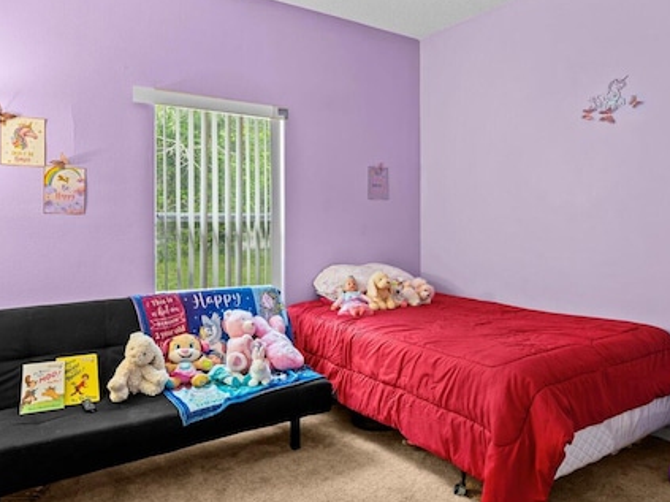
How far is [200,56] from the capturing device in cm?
326

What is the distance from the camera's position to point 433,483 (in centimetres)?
250

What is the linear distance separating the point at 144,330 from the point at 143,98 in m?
1.37

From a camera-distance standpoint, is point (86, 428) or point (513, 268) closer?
point (86, 428)

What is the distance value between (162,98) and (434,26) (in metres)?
2.32

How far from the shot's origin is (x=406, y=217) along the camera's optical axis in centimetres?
443

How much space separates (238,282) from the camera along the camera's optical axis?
352 cm

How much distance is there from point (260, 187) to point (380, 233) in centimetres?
117

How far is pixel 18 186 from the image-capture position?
8.85 feet

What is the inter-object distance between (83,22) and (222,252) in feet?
5.25

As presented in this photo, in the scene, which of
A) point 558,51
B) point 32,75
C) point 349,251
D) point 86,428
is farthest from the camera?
point 349,251

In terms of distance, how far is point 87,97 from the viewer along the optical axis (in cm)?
286

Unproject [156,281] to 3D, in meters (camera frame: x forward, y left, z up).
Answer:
(3.18, 1.12, -0.18)

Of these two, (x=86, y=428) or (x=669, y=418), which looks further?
(x=669, y=418)

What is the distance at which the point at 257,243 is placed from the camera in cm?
359

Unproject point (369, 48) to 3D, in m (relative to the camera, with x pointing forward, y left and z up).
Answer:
(4.10, -0.28, 1.65)

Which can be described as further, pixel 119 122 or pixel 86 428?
pixel 119 122

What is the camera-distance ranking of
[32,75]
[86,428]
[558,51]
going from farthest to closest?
[558,51] → [32,75] → [86,428]

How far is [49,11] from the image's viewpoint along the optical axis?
107 inches

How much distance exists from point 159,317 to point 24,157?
3.71 feet

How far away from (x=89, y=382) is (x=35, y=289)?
675 millimetres

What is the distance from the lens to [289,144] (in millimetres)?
3690

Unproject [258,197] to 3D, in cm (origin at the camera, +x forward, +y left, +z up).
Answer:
(356, 53, 38)
